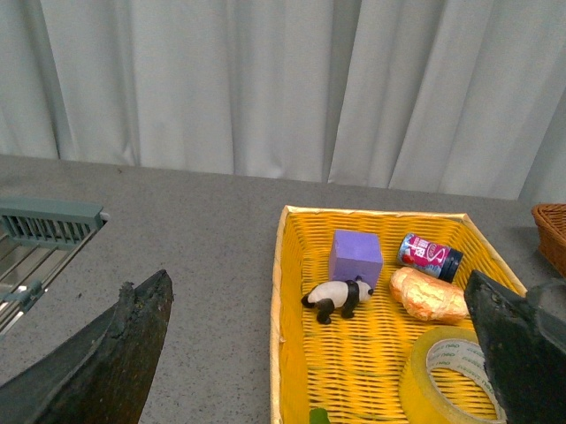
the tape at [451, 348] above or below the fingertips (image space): below
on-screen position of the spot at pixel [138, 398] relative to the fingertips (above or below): below
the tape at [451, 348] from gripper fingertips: 13 inches
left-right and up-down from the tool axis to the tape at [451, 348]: 6 inches right / 9 inches down
